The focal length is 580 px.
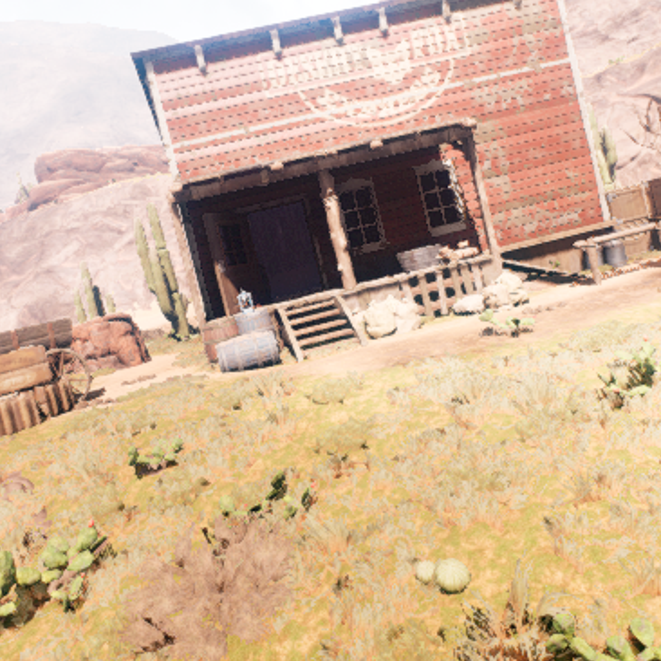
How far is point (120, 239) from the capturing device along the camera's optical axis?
137 feet

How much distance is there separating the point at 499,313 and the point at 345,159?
4154 millimetres

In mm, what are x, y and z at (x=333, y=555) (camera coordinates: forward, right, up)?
(4834, 0, -1836)

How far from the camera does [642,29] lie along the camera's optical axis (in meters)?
36.8

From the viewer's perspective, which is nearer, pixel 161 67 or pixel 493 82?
pixel 161 67

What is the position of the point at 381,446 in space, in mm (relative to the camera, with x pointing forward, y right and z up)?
(6123, 504, -1195)

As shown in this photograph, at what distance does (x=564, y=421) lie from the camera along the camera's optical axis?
5.63 metres

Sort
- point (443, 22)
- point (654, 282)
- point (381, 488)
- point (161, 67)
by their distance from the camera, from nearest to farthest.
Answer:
point (381, 488) → point (654, 282) → point (161, 67) → point (443, 22)

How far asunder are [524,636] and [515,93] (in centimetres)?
1358

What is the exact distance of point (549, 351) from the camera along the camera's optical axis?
283 inches

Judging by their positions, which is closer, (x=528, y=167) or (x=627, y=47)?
(x=528, y=167)

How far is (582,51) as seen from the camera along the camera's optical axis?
125ft

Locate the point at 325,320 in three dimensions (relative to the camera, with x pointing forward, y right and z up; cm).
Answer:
(1173, -14, 22)

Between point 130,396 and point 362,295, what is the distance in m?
5.04

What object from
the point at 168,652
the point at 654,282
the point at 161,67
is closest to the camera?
the point at 168,652

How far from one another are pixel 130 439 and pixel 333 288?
7.28 m

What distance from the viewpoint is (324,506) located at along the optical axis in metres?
5.47

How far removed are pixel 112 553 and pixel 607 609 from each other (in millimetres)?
4188

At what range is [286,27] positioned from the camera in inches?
515

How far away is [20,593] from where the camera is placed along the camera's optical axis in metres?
5.12

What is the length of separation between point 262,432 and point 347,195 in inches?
637

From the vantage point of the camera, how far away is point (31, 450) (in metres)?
7.35
